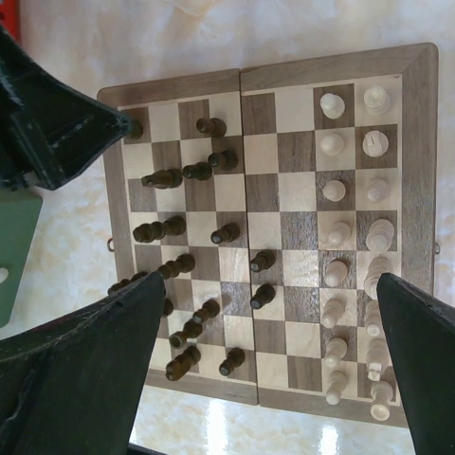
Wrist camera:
Does steering the gripper right carry it away from the dark pawn near (180, 365)? Write 1 for yes and 0 for no.
1
what's the camera-frame offset from the dark pawn near (180, 365) to the board near (168, 106) (left/right, up/down, forward/back)? [cm]
0.9cm to the left; 22.2cm up; 0.6cm back
Could you check if the brown-and-cream checked wooden chessboard near (268, 106) is to the left or right of the board near (168, 106) in this image?
Right
In the image, should the dark pawn near (180, 365) move up or down to reach the brown-and-cream checked wooden chessboard near (268, 106)?
Up
